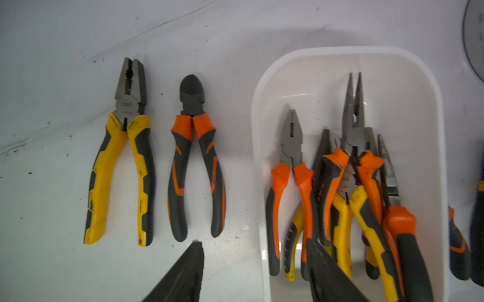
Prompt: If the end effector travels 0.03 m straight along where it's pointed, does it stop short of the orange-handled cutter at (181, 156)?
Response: yep

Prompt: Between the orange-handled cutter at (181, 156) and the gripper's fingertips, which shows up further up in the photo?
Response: the orange-handled cutter at (181, 156)

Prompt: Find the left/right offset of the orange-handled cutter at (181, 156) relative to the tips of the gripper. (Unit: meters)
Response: left: 0.068 m

